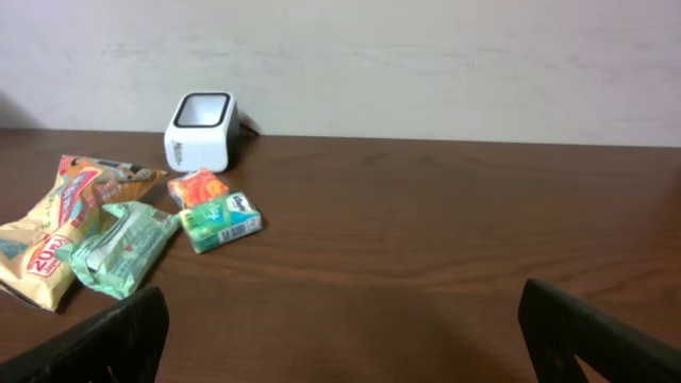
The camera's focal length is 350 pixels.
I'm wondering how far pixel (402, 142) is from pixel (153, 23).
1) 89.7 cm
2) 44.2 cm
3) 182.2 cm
2) 44.2 cm
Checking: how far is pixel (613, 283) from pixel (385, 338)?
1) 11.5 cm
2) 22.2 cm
2) 22.2 cm
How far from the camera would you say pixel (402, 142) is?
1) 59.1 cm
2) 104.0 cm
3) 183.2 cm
1) 59.1 cm
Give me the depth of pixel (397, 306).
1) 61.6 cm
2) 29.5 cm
2) 29.5 cm
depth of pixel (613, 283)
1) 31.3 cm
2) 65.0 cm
1) 31.3 cm
